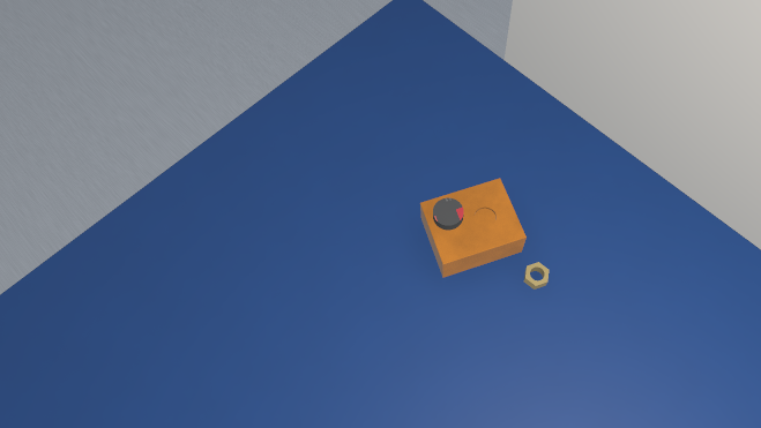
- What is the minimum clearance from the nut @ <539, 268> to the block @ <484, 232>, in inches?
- 1 inch
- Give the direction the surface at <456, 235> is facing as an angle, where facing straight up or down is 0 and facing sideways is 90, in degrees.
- 1°
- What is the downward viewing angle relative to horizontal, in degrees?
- 64°
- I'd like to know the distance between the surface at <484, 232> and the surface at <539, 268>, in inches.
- 3 inches
